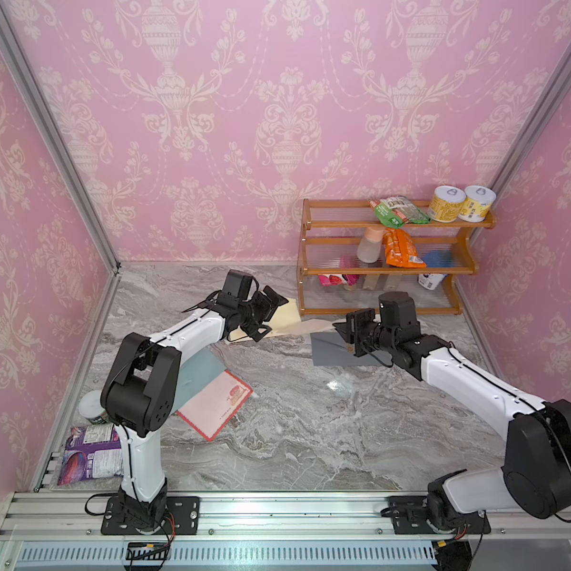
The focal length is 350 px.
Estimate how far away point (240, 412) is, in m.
0.901
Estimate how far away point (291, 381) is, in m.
0.953
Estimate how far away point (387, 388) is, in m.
0.939
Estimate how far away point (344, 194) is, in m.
1.045
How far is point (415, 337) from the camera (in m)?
0.686
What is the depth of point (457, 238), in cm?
107.6
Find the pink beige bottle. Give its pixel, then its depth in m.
(369, 249), 1.000 m
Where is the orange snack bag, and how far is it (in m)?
(400, 251), 1.002 m
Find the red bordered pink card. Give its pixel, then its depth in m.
(225, 395), 0.930 m
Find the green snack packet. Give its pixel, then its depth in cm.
(396, 211), 89.2 cm
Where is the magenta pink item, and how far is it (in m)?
(324, 279), 1.106 m
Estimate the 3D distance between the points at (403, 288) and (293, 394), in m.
0.505
